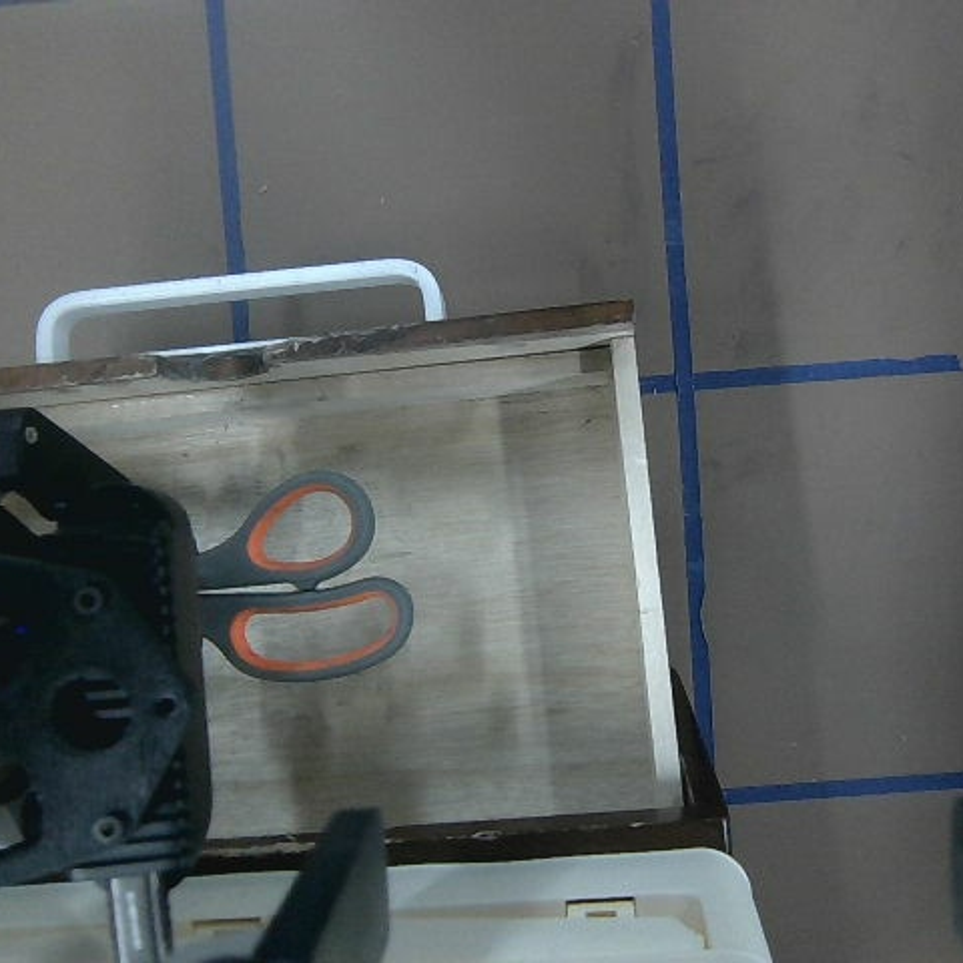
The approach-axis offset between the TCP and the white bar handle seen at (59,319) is twenty-four centimetres.
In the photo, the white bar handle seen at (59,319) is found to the left of the gripper.
